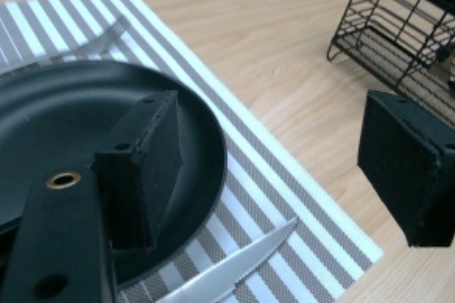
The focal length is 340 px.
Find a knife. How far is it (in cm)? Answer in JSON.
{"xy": [225, 272], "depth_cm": 22.6}
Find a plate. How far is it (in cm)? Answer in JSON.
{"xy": [21, 135], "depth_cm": 27.3}
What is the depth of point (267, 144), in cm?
32.2
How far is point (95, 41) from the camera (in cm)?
37.1
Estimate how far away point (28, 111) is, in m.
0.29
